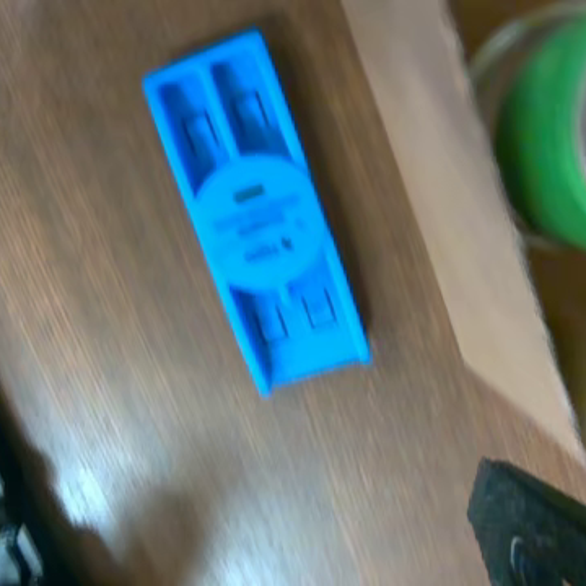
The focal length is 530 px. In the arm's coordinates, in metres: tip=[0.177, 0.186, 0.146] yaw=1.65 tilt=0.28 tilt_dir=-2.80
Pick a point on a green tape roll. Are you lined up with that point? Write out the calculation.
Green tape roll: at (552, 192)
Going straight down, the gripper lands at: (250, 320)
Gap right in the picture ≈ 0.097 m
Gap up in the picture ≈ 0.055 m
Picture right, in the arm's axes = (cos(yaw), sin(yaw)) = (cos(1.65), sin(1.65)) = (-0.079, 0.997)
Picture up, in the arm's axes = (-sin(yaw), cos(yaw)) = (-0.997, -0.079)
Move = gap right · picture right + gap up · picture up = 0.097 · (-0.079, 0.997) + 0.055 · (-0.997, -0.079) = (-0.062, 0.092) m
Goal = tip + move = (0.177, 0.186) + (-0.062, 0.092) = (0.115, 0.278) m
Length of the move = √((-0.062)² + 0.092²) = 0.111 m
Lined up (within 0.02 m)? 0.111 ≥ 0.02, so no
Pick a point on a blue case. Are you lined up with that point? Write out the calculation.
Blue case: at (217, 100)
Going straight down, the gripper lands at: (250, 320)
Gap right in the picture ≈ -0.015 m
Gap up in the picture ≈ 0.092 m
Picture right, in the arm's axes = (cos(yaw), sin(yaw)) = (cos(1.65), sin(1.65)) = (-0.079, 0.997)
Picture up, in the arm's axes = (-sin(yaw), cos(yaw)) = (-0.997, -0.079)
Move = gap right · picture right + gap up · picture up = -0.015 · (-0.079, 0.997) + 0.092 · (-0.997, -0.079) = (-0.091, -0.022) m
Goal = tip + move = (0.177, 0.186) + (-0.091, -0.022) = (0.086, 0.164) m
Length of the move = √((-0.091)² + (-0.022)²) = 0.094 m
Lined up (within 0.02 m)? 0.094 ≥ 0.02, so no
